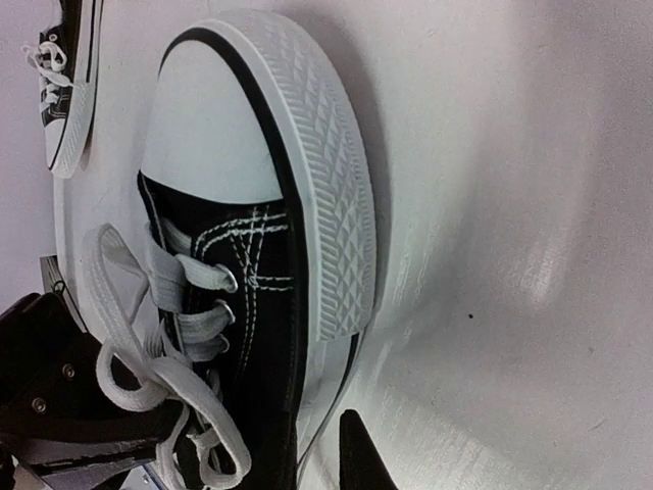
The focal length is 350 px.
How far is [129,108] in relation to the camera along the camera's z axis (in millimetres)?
213

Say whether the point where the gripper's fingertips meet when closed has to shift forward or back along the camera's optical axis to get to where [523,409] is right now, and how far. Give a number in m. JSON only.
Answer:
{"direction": "back", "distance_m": 0.018}

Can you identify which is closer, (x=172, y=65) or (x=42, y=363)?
(x=172, y=65)

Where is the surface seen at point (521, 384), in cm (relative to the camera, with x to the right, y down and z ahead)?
(5.2, 3.6, 7.6)

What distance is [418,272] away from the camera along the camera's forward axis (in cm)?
9.3

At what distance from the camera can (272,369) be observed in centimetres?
9.8

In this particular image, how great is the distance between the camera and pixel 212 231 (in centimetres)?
8.9

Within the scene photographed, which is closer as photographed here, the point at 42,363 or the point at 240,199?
the point at 240,199

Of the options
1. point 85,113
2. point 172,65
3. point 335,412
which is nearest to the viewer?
point 172,65

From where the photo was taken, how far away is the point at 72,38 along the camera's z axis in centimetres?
25.2

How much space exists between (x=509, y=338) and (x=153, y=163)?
11.5 centimetres

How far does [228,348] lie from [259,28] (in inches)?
3.83

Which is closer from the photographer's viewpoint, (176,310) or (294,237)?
(294,237)

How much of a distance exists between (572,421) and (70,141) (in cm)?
38.9

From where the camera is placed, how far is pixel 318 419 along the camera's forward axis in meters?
0.107

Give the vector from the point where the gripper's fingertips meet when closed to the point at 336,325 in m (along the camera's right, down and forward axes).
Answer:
(0.002, -0.031, -0.004)

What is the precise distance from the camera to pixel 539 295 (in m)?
0.072

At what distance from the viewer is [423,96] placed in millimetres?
84

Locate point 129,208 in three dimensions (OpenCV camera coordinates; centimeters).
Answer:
(-13.6, -2.6, 22.6)

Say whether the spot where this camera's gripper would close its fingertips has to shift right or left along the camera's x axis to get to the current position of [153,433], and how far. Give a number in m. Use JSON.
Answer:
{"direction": "left", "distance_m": 0.053}

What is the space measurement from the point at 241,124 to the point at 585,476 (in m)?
0.131

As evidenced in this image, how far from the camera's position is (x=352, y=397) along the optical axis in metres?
0.114

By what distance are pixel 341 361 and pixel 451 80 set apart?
82mm

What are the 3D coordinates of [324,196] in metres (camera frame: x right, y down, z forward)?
(0.001, -0.011, 0.080)

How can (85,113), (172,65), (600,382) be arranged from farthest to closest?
(85,113) > (172,65) > (600,382)

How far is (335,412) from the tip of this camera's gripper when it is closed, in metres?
0.028
